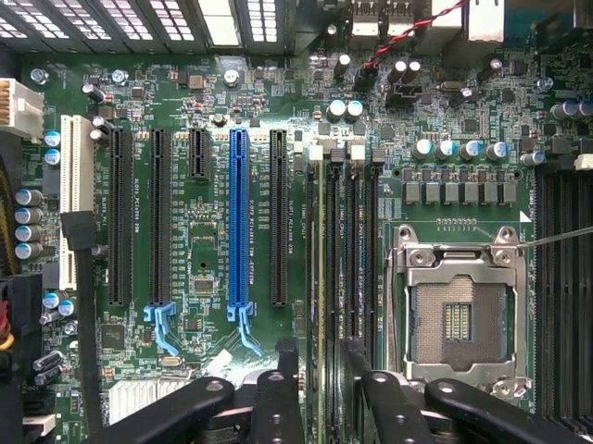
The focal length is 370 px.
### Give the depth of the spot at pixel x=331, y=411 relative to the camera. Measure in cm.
~18.9 centimetres.

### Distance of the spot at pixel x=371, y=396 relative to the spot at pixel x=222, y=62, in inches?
~6.9 inches.

